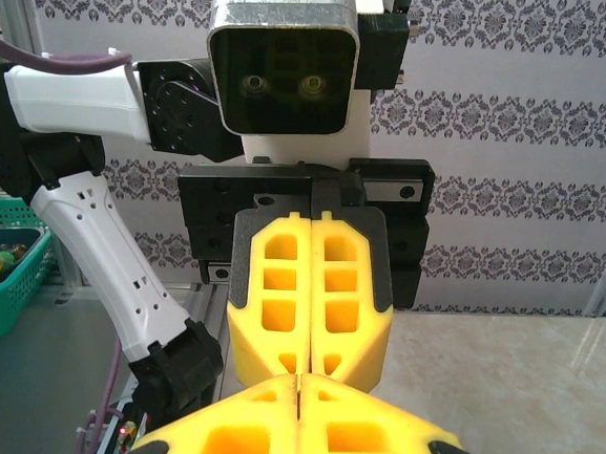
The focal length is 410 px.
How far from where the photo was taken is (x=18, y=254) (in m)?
0.680

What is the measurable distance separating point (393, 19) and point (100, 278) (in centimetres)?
37.9

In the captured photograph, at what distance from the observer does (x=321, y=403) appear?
2.96 inches

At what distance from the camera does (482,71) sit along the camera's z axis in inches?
24.81

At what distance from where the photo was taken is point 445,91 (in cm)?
64.1

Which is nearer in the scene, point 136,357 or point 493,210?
point 136,357

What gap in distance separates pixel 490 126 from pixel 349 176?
1.960 feet

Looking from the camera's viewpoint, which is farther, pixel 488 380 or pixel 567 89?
pixel 567 89

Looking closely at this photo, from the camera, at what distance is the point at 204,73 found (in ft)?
0.846

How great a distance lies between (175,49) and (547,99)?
22.54 inches

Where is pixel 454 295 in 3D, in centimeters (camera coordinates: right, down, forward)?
(29.8, 13.5, 81.3)

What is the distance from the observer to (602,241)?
774mm

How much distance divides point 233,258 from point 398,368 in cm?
54.9

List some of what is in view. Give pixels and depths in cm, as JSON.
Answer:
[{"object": "green basket", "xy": [3, 288], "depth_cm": 57.5}]

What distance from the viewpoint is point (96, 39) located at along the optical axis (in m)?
0.590

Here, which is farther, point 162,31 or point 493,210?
point 493,210

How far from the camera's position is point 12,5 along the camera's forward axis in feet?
1.826

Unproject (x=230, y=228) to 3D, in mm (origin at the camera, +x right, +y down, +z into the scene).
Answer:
(-29, 1, 167)
